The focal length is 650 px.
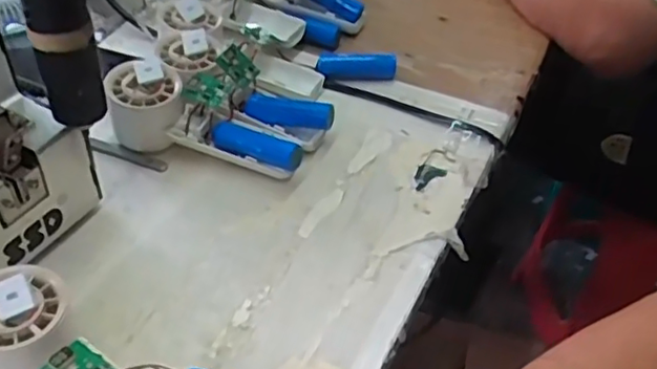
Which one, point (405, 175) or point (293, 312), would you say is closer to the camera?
point (293, 312)

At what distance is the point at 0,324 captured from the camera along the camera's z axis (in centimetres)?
34.0

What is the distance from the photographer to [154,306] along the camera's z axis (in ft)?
1.364

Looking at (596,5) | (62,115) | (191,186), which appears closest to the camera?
(62,115)

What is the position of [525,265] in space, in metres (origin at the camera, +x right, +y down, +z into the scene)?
(0.383, 0.159, 1.255)

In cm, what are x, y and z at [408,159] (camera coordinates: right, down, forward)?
(6.5, -2.0, 52.9)

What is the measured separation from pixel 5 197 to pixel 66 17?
0.117m

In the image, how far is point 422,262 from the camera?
1.469ft

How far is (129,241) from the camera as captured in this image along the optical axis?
0.454 m

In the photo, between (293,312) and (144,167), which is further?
(144,167)

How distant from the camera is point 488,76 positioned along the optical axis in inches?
24.49

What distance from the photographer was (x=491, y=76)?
623mm

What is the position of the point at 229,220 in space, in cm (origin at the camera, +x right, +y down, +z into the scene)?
(-7.2, 2.6, 46.6)

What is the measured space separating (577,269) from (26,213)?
123.9 cm

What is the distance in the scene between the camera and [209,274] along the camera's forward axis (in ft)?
1.427

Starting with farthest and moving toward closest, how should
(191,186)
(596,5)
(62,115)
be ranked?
(596,5) > (191,186) > (62,115)

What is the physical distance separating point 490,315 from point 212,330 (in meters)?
0.892

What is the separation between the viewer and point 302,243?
0.460m

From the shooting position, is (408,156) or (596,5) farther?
(596,5)

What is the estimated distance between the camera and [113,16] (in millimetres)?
680

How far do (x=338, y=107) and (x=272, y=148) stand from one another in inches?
4.07

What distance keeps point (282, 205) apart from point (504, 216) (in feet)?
3.684

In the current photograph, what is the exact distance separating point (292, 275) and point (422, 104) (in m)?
0.217
